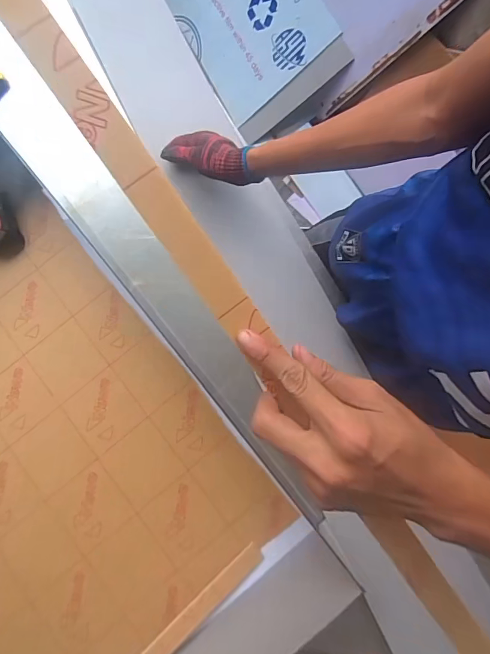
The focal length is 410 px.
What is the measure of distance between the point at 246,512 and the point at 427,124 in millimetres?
574

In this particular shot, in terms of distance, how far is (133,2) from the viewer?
0.692 metres

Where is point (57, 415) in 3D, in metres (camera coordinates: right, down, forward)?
(-0.297, 0.128, 0.639)

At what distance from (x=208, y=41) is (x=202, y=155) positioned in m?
1.057

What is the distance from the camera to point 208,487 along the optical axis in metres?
0.665

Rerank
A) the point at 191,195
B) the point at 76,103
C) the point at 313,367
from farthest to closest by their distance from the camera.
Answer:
the point at 191,195 → the point at 313,367 → the point at 76,103

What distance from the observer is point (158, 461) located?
65.4 centimetres

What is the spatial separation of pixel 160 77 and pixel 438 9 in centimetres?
66.2

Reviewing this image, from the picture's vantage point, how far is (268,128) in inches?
52.55

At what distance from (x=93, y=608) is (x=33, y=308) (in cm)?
43.9

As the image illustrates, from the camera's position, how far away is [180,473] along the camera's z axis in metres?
0.658

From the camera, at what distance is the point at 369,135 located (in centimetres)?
41.3

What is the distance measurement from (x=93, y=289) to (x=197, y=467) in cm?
31.7

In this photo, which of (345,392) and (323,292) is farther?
(323,292)

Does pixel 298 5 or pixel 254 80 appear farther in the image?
pixel 254 80

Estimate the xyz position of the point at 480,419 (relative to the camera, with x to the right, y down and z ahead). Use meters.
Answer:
(0.186, 0.066, 0.376)

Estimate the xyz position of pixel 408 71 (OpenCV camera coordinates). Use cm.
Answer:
(43.1, -69.2, 103.1)

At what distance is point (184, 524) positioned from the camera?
2.169 feet

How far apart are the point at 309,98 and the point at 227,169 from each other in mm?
919

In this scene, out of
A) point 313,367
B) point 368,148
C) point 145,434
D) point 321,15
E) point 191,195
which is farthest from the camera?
point 321,15

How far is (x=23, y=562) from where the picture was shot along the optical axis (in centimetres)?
62.9

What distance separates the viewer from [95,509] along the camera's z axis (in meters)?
0.648

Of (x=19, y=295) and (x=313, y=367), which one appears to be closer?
(x=313, y=367)
